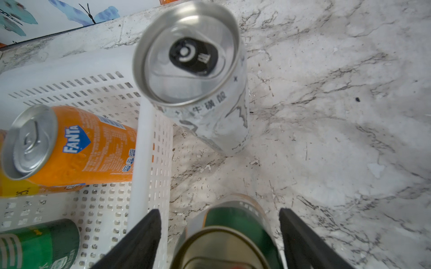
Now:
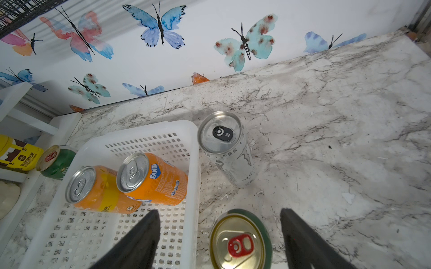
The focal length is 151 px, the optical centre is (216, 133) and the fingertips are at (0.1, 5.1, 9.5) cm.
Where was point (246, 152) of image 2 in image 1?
[243, 103]
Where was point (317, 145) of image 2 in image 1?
[340, 97]
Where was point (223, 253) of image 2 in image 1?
out of view
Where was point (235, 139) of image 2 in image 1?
[223, 70]
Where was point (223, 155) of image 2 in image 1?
[194, 107]
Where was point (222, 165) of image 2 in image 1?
[195, 129]
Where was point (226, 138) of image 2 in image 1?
[202, 66]
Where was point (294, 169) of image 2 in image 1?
[304, 131]
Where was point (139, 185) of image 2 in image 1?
[42, 165]
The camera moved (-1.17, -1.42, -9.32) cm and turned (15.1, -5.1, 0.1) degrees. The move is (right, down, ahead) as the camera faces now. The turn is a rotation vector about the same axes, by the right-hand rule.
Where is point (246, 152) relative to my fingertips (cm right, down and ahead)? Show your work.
In image 1: (243, 103)
Lens distortion: small
Corrected for the turn = (243, 103) rotated by (-15.1, 5.1, -0.1) degrees = (257, 143)
Disparity in x = 257 - 246 = 11 px
Pixels from centre = 257 - 216 = 41 px
Depth = (focal length × move right - pixels from centre × move ahead) / disparity = (151 × (-1.17) - 41 × (-9.32)) / 11 = (-176.67 - (-382.12)) / 11 = 205.45 / 11 = 18.7 cm
Right of the camera ≈ 3.7 cm
Down from the camera ≈ 2.1 cm
Offset = (right, down, depth) - fingertips = (3.7, 2.1, 18.7) - (0.1, 5.1, 9.5) = (3.6, -3.0, 9.2) cm
Between the fingers? no
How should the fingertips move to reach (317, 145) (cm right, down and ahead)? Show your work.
In image 1: (340, 97)
Lens distortion: small
Corrected for the turn = (340, 97) rotated by (-15.1, 5.1, -0.1) degrees = (360, 136)
Disparity in x = 360 - 317 = 43 px
Pixels from centre = 360 - 216 = 144 px
Depth = (focal length × move right - pixels from centre × move ahead) / disparity = (151 × (-1.17) - 144 × (-9.32)) / 43 = (-176.67 - (-1342.08)) / 43 = 1165.41 / 43 = 27.1 cm
Right of the camera ≈ 18.2 cm
Down from the camera ≈ 2.0 cm
Offset = (right, down, depth) - fingertips = (18.2, 2.0, 27.1) - (0.1, 5.1, 9.5) = (18.1, -3.1, 17.6) cm
Between the fingers? no
